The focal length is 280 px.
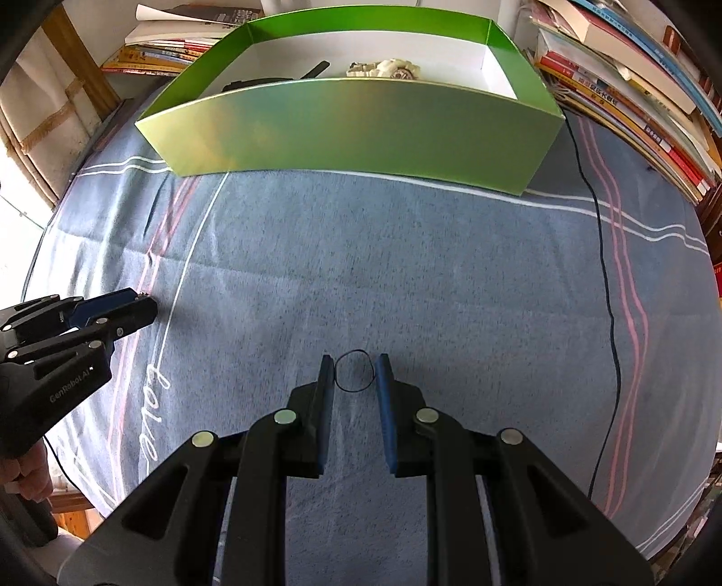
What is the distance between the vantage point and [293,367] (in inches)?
5.39

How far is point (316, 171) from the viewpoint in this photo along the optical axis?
0.178 meters

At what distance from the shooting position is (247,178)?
182 millimetres

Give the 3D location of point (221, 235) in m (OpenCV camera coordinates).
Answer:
(-0.090, -0.038, 0.167)

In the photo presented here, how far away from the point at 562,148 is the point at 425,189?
0.483 ft

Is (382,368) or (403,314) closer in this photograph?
(382,368)

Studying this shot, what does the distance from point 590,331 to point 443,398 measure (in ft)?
0.347

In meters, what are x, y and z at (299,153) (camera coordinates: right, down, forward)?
(-0.037, -0.091, 0.161)

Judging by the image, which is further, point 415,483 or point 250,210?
point 250,210

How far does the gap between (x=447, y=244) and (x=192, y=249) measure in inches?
6.55

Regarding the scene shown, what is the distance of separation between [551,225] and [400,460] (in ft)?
0.566

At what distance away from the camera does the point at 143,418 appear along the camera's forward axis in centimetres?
13.0

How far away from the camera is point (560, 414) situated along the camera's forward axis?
113 millimetres

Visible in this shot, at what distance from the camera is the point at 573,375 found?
4.69 inches

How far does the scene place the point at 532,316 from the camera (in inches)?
5.26

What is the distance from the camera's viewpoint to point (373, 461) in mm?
118

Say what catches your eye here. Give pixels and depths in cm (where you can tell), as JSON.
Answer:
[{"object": "small elastic band", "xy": [355, 372]}, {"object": "cream-coloured watch", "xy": [386, 69], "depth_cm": 16.0}]

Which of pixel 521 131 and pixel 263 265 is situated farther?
pixel 263 265
